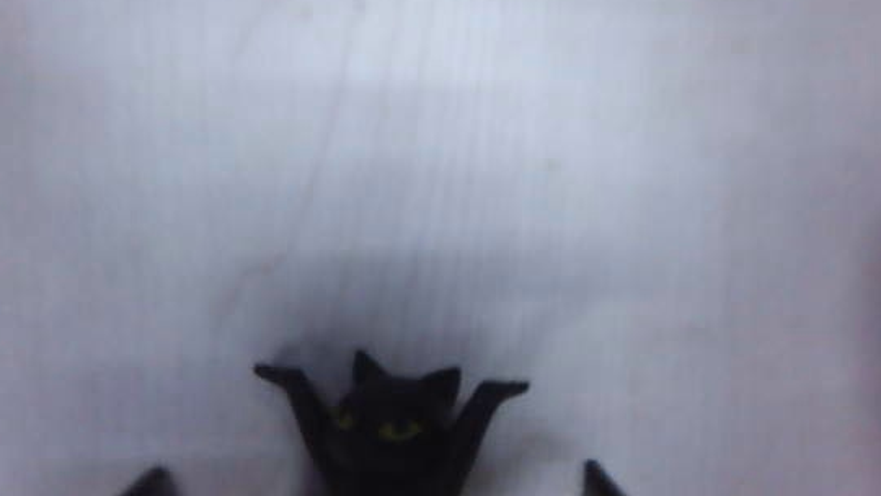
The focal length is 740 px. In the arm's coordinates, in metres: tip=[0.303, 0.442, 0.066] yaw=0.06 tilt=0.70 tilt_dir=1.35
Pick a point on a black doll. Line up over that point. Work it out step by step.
Black doll: at (387, 447)
Where the gripper would land: (374, 451)
Error right in the image ≈ 0.002 m
Error up in the image ≈ 0.001 m
Image right, in the arm's axes = (cos(yaw), sin(yaw)) = (cos(0.06), sin(0.06)) = (0.998, 0.060)
Image up, in the arm's axes = (-sin(yaw), cos(yaw)) = (-0.060, 0.998)
Move = error right · image right + error up · image up = 0.002 · (0.998, 0.060) + 0.001 · (-0.060, 0.998) = (0.002, 0.001) m
Target = tip + move = (0.303, 0.442) + (0.002, 0.001) = (0.305, 0.443) m
Distance to move = √(0.002² + 0.001²) = 0.002 m
Lined up already (within 0.02 m)? 0.002 < 0.02, so yes
